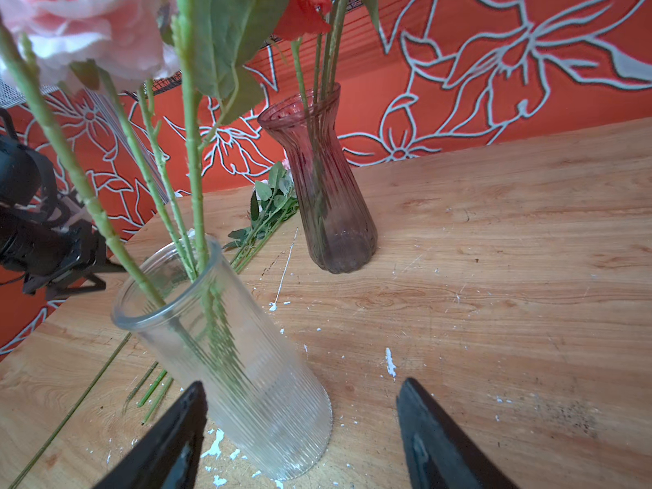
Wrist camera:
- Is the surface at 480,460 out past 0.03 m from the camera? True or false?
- True.
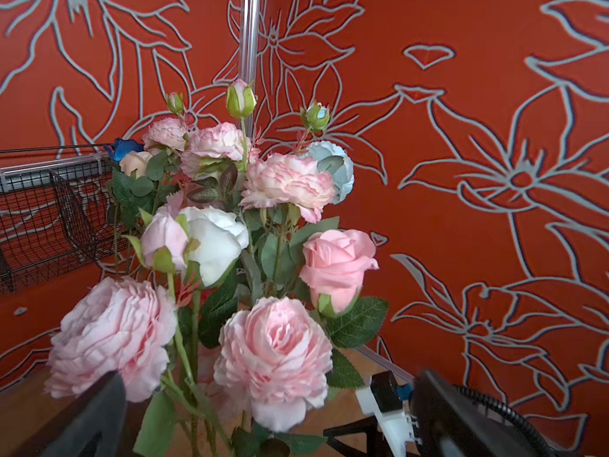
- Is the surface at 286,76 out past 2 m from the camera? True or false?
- False.
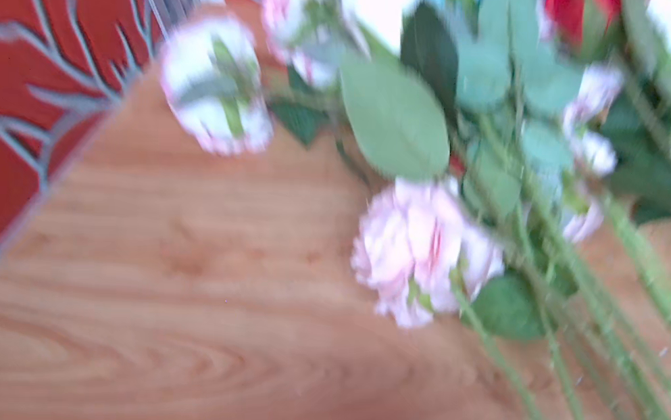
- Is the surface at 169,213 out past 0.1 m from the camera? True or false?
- True.
